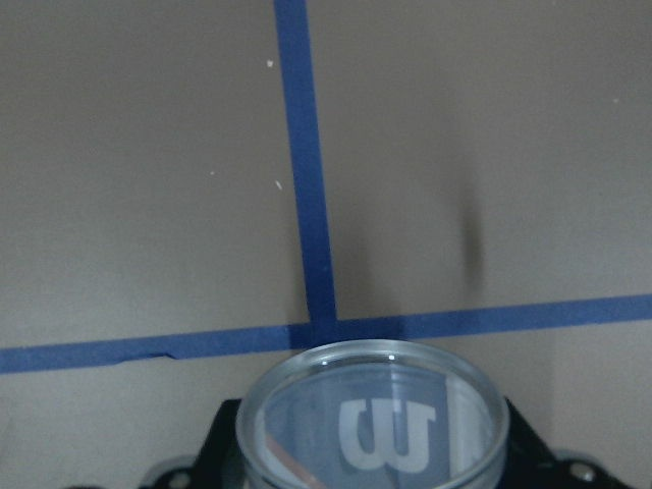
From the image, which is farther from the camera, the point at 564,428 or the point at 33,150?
the point at 564,428

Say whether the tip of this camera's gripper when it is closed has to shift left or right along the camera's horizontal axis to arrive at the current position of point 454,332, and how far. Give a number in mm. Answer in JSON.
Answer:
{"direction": "right", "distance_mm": 36}

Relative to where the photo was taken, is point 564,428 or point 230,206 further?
point 564,428

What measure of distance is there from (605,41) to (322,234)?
0.380ft

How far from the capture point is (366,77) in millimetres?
159

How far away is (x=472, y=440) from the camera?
16.7 cm

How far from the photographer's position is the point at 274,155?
16.4cm

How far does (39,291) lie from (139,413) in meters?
0.059

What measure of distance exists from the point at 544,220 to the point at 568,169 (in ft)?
0.064

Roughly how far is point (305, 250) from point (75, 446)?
0.396 feet

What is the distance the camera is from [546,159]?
166 millimetres

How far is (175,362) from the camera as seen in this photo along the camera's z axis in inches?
7.08

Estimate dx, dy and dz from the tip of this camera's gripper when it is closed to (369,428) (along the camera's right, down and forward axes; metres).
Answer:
(0.003, 0.010, 0.016)

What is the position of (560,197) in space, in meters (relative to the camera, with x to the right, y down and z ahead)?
(0.084, -0.018, 0.169)

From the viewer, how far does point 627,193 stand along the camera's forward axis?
0.555 feet

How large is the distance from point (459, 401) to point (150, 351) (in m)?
0.117

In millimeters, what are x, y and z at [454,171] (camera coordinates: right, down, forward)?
(45, -26, 167)

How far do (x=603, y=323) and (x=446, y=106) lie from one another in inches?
4.00

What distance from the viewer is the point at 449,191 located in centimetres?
16.8

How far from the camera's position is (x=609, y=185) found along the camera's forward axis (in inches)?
6.64

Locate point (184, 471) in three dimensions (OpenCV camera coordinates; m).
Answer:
(-0.033, 0.052, 0.109)

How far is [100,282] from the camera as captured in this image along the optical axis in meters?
0.173

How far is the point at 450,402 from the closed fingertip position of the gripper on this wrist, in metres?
0.035

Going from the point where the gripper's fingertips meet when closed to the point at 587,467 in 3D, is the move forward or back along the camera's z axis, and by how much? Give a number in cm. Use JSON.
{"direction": "back", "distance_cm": 5.6}
